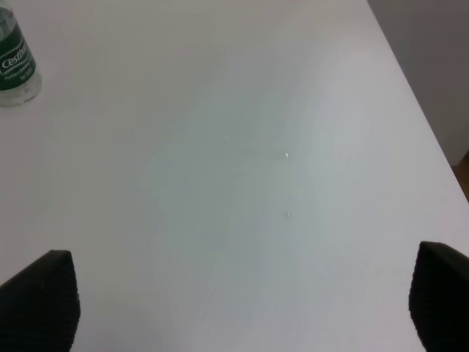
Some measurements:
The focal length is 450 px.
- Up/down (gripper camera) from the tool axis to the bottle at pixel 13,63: up
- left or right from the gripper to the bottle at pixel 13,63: left
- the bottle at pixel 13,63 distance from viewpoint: 37 cm
